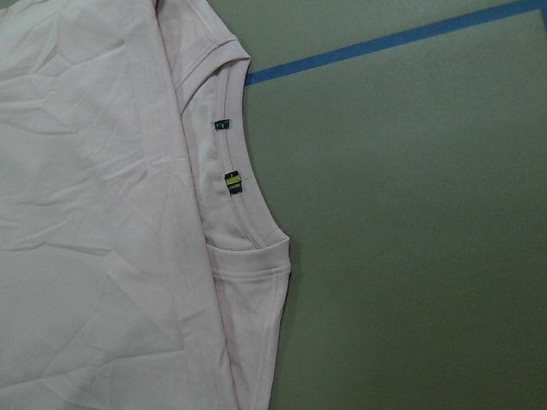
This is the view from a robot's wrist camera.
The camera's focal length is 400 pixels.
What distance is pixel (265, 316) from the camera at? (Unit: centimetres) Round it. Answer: 29 centimetres.
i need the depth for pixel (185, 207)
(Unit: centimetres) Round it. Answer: 32 centimetres.
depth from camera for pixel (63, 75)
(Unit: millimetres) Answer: 382 millimetres.
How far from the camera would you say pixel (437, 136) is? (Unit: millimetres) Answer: 276 millimetres.
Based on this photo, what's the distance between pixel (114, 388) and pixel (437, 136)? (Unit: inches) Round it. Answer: 12 inches.
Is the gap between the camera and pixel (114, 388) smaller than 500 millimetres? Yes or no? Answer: Yes.
